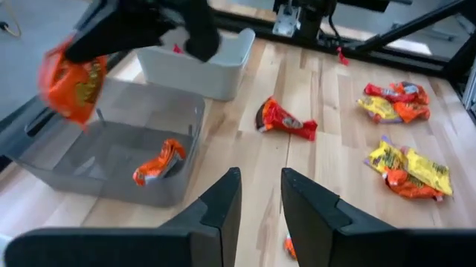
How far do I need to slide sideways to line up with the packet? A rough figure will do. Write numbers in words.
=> one hundred fifty-one millimetres to the left
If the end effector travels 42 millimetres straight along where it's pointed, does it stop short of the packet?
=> yep
